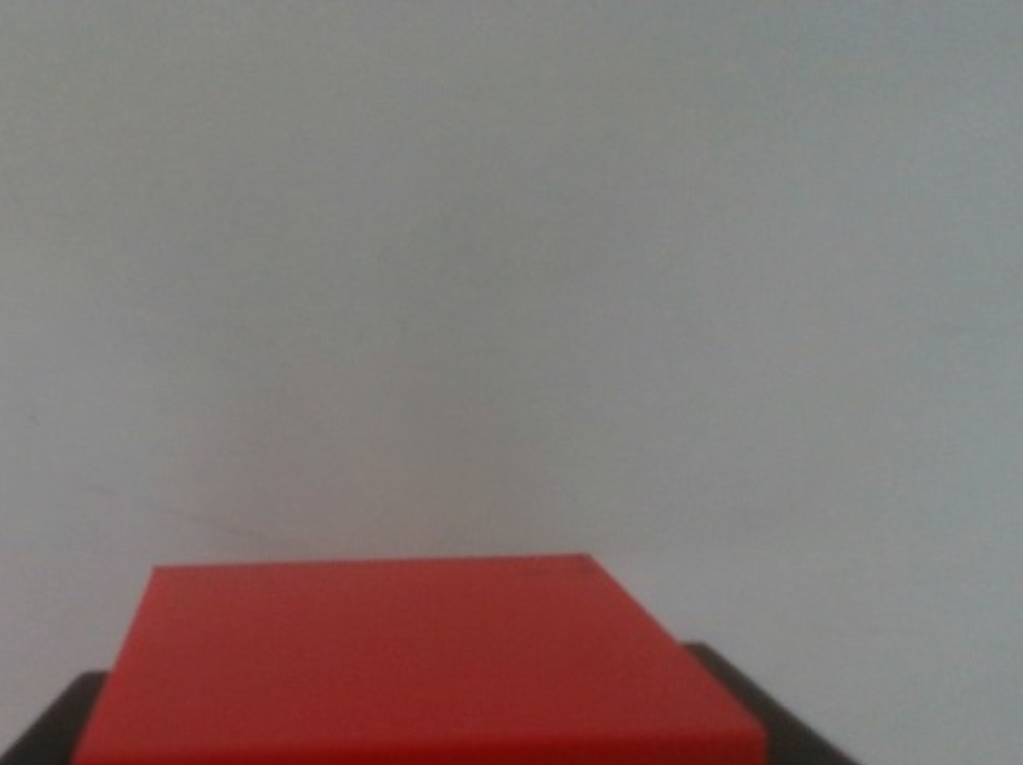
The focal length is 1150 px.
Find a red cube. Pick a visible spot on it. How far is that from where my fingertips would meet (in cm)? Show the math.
Where the fingertips would meet: pixel (407, 758), depth ≈ 11.9 cm
Red cube: pixel (424, 735), depth ≈ 9.2 cm
Forward = object depth − fingertip depth = 9.2 − 11.9 = -2.7 cm
Right of the fingertips ≈ 0.0 cm
Down from the fingertips ≈ -0.9 cm
Distance = √(forward² + right² + down²) = √((-2.7)² + 0.0² + (-0.9)²) = 2.8 cm
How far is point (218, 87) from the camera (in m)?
0.169
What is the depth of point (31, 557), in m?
0.169
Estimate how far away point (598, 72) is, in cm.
17.2
